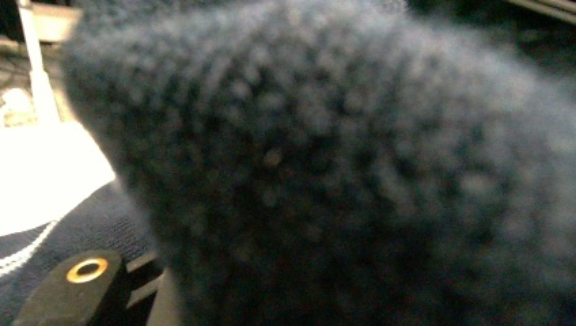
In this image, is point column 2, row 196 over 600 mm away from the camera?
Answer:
No.
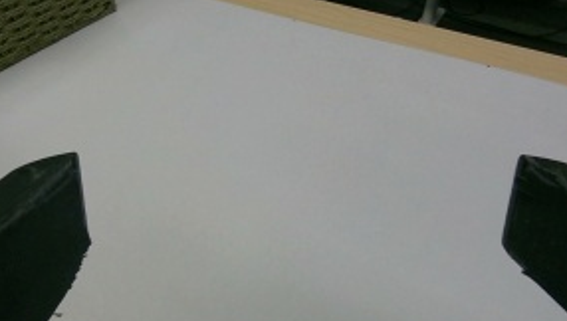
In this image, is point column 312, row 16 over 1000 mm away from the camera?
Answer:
No.
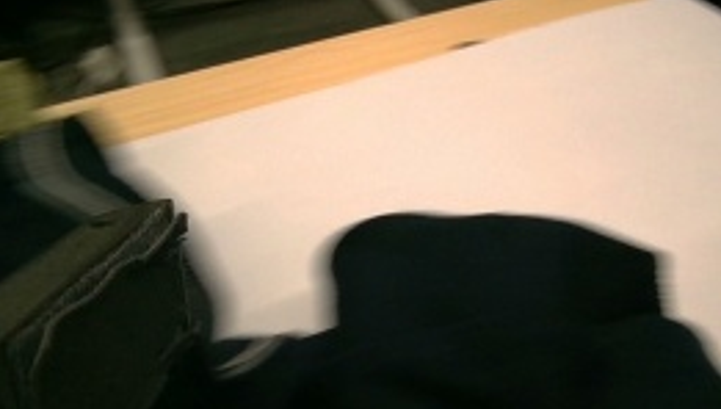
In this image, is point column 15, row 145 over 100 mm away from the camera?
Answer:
Yes.
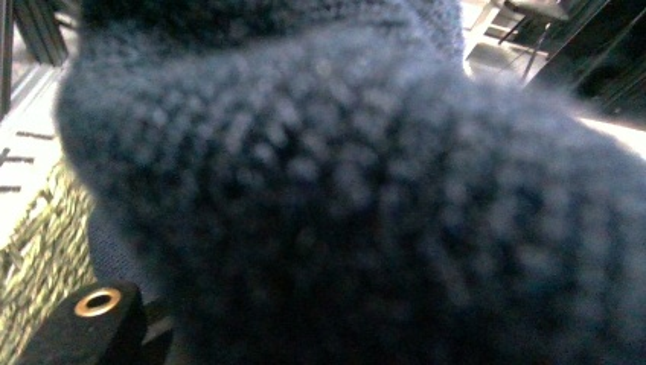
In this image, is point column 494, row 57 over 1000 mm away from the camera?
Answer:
Yes.
